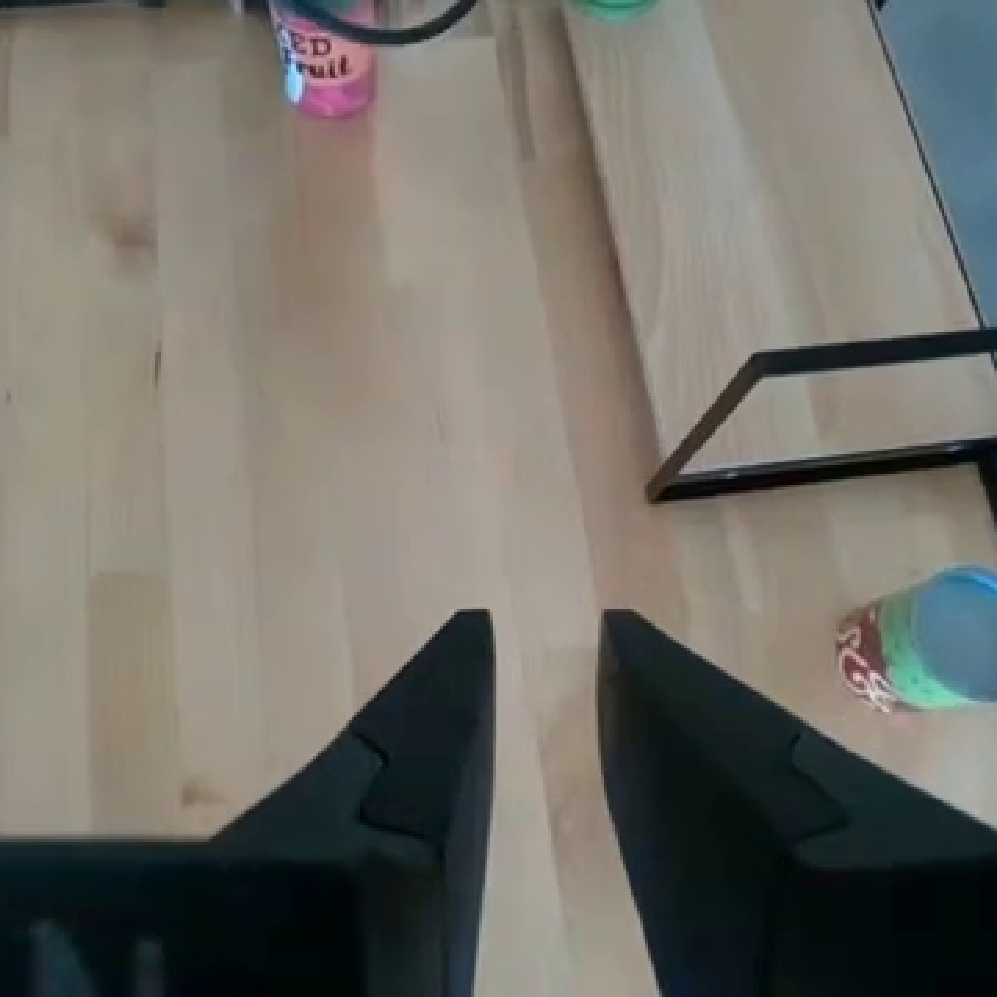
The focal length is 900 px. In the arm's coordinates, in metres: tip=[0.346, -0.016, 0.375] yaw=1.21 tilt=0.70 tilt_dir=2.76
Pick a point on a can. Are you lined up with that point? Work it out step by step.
Can: pixel (942, 646)
Where the gripper would land if it went straight down: (451, 772)
Error right in the image ~ 0.230 m
Error up in the image ~ 0.054 m
Image right, in the arm's axes = (cos(yaw), sin(yaw)) = (cos(1.21), sin(1.21)) = (0.353, 0.936)
Image up, in the arm's axes = (-sin(yaw), cos(yaw)) = (-0.936, 0.353)
Move = error right * image right + error up * image up = 0.230 * (0.353, 0.936) + 0.054 * (-0.936, 0.353) = (0.031, 0.234) m
Target = tip + move = (0.346, -0.016) + (0.031, 0.234) = (0.377, 0.218) m
Length of the move = sqrt(0.031**2 + 0.234**2) = 0.236 m
Lined up (within 0.02 m)? 0.236 >= 0.02, so no
